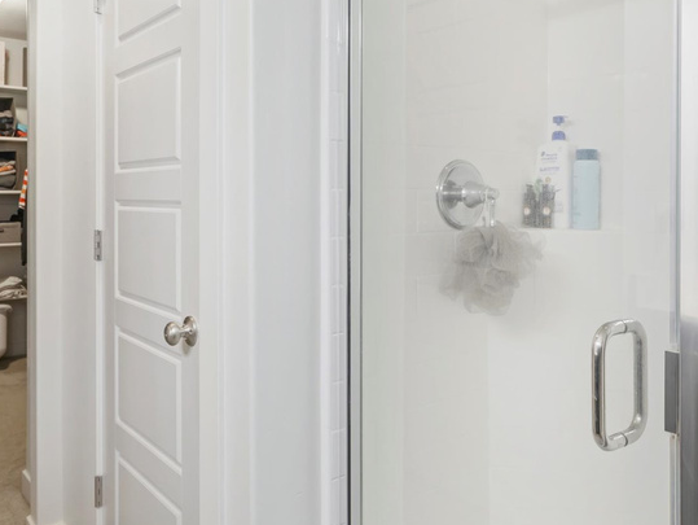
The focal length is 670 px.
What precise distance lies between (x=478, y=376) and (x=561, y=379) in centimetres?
21

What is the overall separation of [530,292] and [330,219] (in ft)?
1.48

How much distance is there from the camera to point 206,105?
4.81 ft

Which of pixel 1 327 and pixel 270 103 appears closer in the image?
pixel 270 103

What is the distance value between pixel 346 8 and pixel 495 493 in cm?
108

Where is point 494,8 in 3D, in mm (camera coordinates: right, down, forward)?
(294, -515, 1314)

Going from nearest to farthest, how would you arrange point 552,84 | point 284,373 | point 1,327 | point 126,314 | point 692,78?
point 692,78, point 552,84, point 284,373, point 126,314, point 1,327

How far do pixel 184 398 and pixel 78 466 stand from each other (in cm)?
94

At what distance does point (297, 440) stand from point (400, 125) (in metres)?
0.70

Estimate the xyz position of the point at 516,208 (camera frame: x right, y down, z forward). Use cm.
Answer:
(32, -11, 129)

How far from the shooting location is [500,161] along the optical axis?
1298 mm

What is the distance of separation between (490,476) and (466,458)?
0.06 metres

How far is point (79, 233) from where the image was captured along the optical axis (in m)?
2.26

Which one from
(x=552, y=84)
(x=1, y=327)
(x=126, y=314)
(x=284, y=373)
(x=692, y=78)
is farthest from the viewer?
(x=1, y=327)

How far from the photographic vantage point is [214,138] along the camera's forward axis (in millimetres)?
1442

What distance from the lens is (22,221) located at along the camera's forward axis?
5.18m

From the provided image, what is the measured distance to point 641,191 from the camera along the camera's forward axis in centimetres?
102

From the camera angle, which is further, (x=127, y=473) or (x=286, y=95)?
(x=127, y=473)

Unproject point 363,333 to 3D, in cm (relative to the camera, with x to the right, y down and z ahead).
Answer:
(3, 15, 150)

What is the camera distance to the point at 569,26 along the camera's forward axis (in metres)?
1.20

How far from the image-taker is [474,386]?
145 cm

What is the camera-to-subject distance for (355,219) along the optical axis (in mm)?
1482
